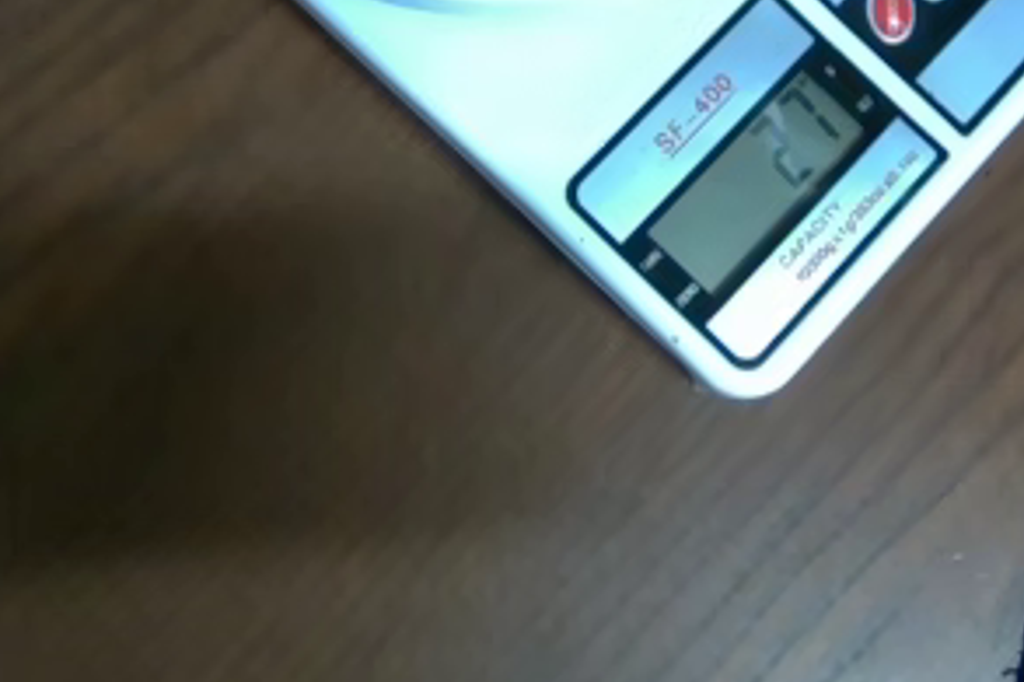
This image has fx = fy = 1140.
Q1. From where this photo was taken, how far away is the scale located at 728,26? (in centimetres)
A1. 25.2 centimetres

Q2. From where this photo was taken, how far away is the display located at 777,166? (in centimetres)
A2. 24.6 centimetres

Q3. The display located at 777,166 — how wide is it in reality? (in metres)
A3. 0.020 metres

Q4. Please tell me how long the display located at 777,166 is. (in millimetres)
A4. 52 millimetres

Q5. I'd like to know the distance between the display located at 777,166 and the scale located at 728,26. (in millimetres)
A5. 33 millimetres

